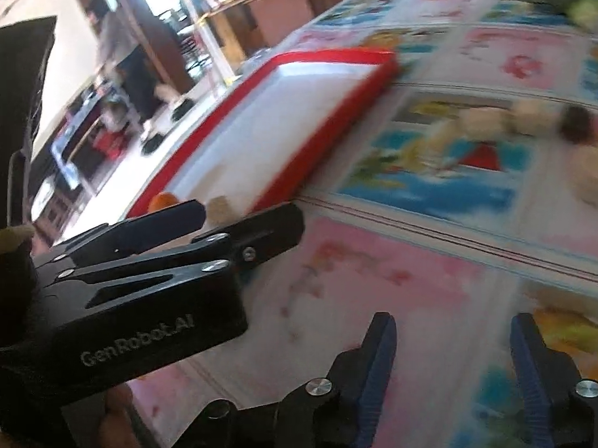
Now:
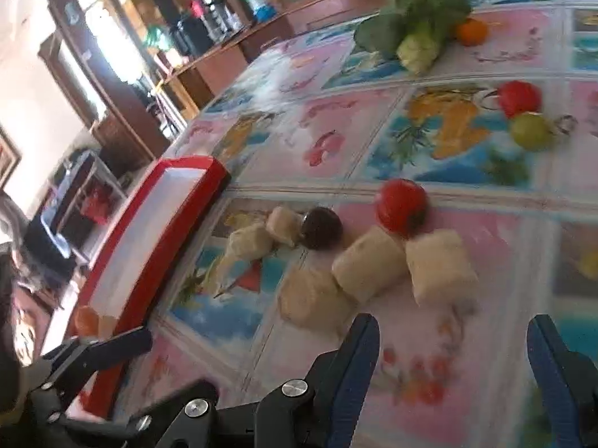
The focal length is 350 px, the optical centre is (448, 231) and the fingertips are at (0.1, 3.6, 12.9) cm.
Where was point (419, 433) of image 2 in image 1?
out of view
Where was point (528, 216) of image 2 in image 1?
out of view
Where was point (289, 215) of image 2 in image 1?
[542, 106]
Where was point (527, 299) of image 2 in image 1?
out of view
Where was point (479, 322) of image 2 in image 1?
out of view
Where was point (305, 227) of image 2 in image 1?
[561, 119]
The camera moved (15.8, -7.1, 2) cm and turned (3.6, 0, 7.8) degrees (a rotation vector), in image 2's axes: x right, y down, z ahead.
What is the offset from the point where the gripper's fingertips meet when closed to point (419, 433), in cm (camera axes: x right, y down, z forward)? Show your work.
In image 1: out of view, so can't triangulate
Depth: about 13.6 cm
Right of the camera: about -1.3 cm
Down from the camera: about 9.0 cm
From the fingertips = (right, down, depth) - fingertips = (-1.3, 9.0, 13.6) - (0.1, 3.6, 12.9) = (-1.4, 5.4, 0.7) cm
Between the fingers? no
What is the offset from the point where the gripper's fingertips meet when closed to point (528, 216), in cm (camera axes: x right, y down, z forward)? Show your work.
In image 1: out of view, so can't triangulate
Depth: about 19.1 cm
Right of the camera = (x - centre x) * depth / focal length = (528 - 448) * 19.1 / 350 = 4.4 cm
Down from the camera = (y - centre y) * depth / focal length = (216 - 231) * 19.1 / 350 = -0.8 cm
From the fingertips = (right, down, depth) - fingertips = (4.4, -0.8, 19.1) - (0.1, 3.6, 12.9) = (4.3, -4.4, 6.2) cm
Between the fingers? no
